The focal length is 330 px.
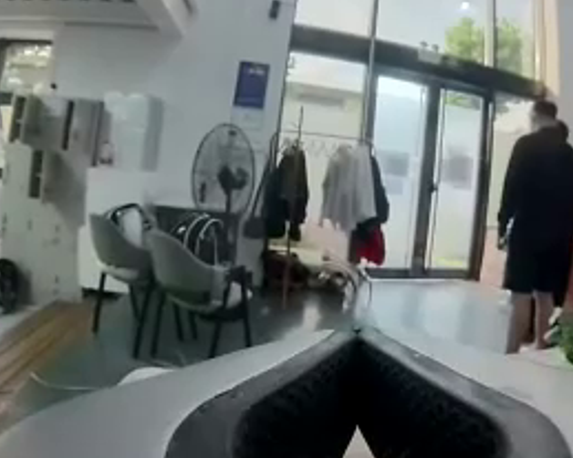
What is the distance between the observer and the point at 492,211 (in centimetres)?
369.1

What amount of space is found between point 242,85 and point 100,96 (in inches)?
56.94

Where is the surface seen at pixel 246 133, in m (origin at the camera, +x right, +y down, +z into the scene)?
(-0.401, -0.904, 3.165)

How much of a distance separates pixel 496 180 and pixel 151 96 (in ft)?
13.07

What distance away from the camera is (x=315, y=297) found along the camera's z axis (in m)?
3.17

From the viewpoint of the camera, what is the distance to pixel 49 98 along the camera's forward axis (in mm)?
2565

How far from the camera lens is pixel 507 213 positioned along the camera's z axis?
5.617 ft

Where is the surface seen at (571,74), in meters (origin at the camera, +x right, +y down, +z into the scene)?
(3.750, -1.956, 3.129)

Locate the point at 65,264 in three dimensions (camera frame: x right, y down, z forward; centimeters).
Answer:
(-194.8, 36.0, 282.9)

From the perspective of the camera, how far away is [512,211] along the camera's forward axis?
1.69 m

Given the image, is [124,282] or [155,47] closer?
[124,282]

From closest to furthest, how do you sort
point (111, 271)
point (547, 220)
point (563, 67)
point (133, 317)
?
point (547, 220)
point (111, 271)
point (133, 317)
point (563, 67)

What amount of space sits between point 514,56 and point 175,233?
455.6 cm

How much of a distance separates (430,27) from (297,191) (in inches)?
104.97

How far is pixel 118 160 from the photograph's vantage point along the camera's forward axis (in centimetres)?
287.8

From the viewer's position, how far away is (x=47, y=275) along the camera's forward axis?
2.82 meters

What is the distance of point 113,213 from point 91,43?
7.582 ft

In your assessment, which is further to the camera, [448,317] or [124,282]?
[448,317]

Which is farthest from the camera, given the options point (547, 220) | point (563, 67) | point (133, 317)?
point (563, 67)

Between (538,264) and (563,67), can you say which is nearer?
(538,264)

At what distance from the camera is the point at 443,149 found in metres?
3.62

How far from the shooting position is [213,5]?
2.93 metres

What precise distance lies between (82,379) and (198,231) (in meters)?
1.08
